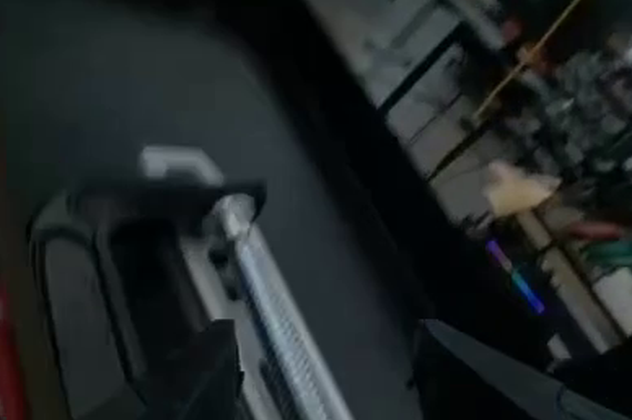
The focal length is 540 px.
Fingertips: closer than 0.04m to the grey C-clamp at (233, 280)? Nope
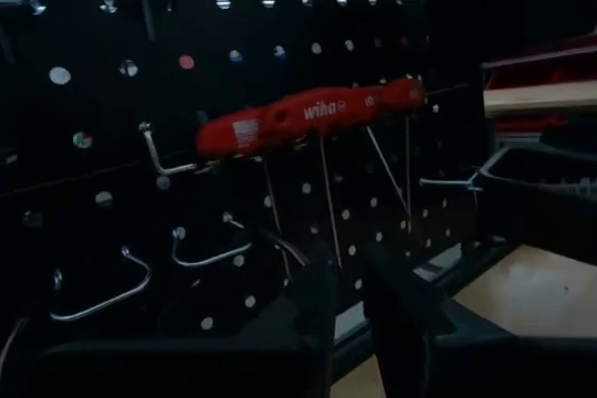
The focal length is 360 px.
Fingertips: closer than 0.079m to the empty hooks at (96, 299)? Nope
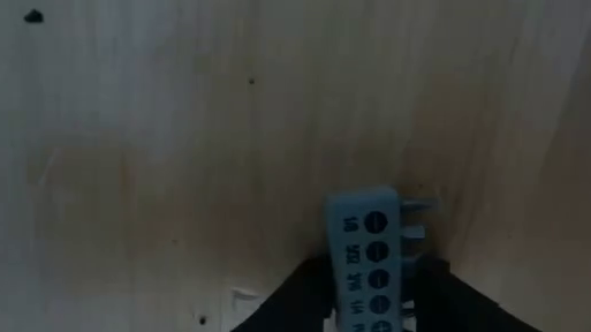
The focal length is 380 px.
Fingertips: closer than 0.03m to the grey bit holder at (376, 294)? Yep
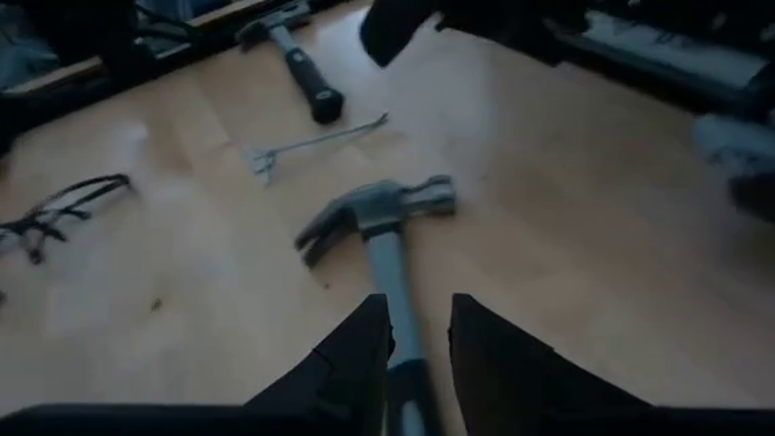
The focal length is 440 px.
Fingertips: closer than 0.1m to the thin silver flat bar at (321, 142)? Nope
